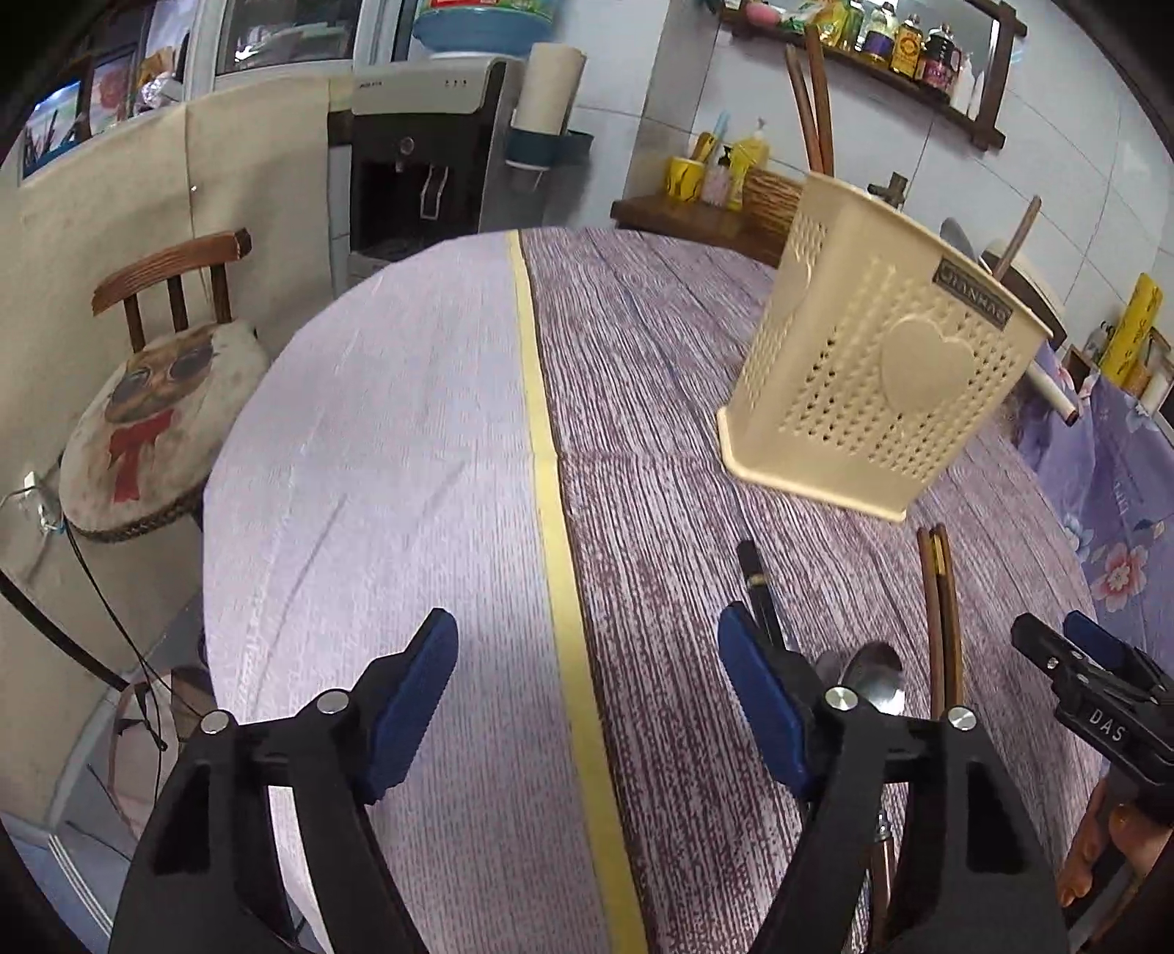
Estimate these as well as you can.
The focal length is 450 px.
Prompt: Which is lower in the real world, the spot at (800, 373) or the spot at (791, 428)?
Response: the spot at (791, 428)

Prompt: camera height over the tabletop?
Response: 146mm

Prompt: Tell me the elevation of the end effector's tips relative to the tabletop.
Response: 28mm

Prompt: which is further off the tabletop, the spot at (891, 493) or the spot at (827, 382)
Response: the spot at (827, 382)

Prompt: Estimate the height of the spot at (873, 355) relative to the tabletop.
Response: 90mm

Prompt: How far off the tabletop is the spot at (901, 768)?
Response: 83mm

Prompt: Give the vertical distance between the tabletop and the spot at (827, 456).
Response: 28mm

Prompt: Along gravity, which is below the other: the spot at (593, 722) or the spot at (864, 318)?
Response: the spot at (593, 722)

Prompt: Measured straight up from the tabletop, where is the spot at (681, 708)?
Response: 0mm

